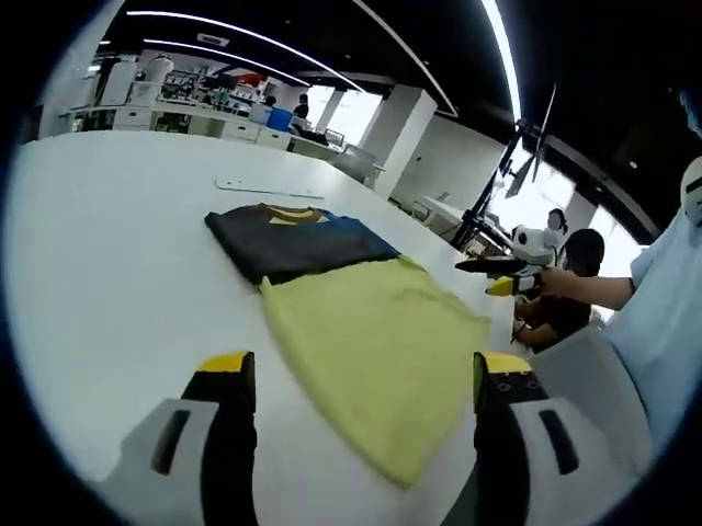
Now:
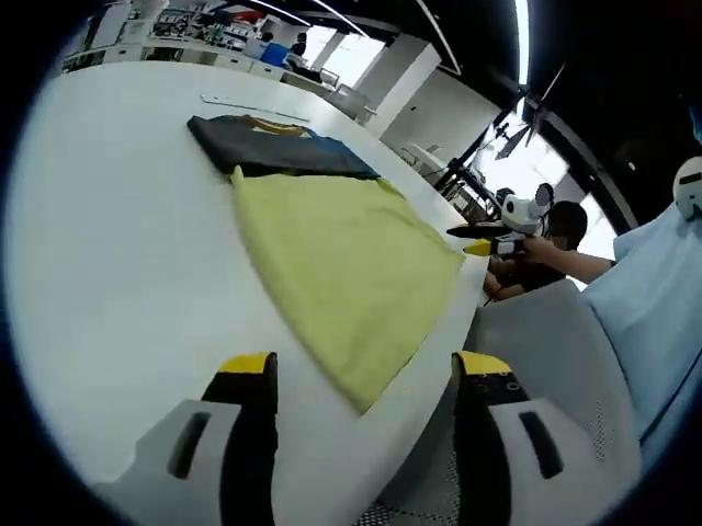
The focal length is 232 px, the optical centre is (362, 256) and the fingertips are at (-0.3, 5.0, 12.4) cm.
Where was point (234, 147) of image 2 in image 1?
[259, 252]
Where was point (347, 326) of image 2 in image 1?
[384, 419]
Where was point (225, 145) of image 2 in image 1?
[250, 250]
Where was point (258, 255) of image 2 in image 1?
[294, 363]
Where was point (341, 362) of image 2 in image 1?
[380, 448]
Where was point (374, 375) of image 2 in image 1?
[412, 455]
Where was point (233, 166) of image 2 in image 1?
[261, 275]
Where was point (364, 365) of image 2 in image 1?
[402, 448]
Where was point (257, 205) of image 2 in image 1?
[290, 318]
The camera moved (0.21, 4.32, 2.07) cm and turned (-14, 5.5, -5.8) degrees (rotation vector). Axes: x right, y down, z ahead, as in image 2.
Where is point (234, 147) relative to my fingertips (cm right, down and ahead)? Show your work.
Same point in image 1: (259, 252)
Lens distortion: too large to triangulate
Depth ≈ 21.7 cm
Right of the camera ≈ -14.9 cm
Down from the camera ≈ -12.7 cm
From the fingertips = (right, down, depth) − fingertips = (-14.9, -12.7, 21.7) − (-0.3, 5.0, 12.4) = (-14.6, -17.7, 9.3) cm
If I closed now, would that point be between the fingertips? no
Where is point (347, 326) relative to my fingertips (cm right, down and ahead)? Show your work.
Same point in image 1: (384, 419)
Lens distortion: too large to triangulate
Depth ≈ 16.6 cm
Right of the camera ≈ -1.1 cm
Down from the camera ≈ 5.2 cm
From the fingertips = (right, down, depth) − fingertips = (-1.1, 5.2, 16.6) − (-0.3, 5.0, 12.4) = (-0.8, 0.2, 4.2) cm
If I closed now, would that point be between the fingertips? no
